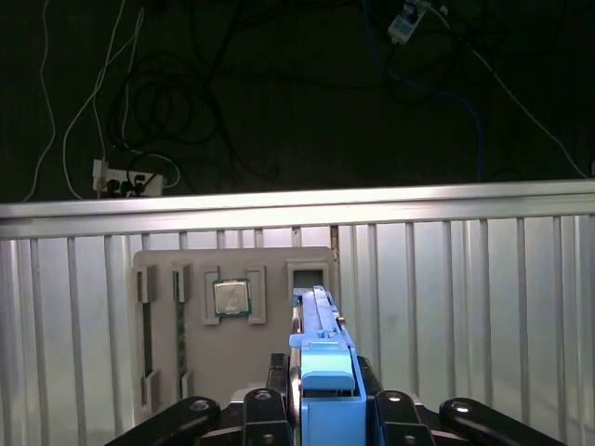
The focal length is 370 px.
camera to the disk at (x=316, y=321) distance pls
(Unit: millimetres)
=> 177 millimetres
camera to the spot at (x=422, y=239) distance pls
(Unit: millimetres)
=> 391 millimetres
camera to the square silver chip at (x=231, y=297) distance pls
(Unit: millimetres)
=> 368 millimetres
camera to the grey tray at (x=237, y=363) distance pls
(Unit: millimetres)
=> 380 millimetres
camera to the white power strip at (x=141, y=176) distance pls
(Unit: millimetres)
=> 1200 millimetres
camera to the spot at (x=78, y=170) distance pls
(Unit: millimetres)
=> 1217 millimetres
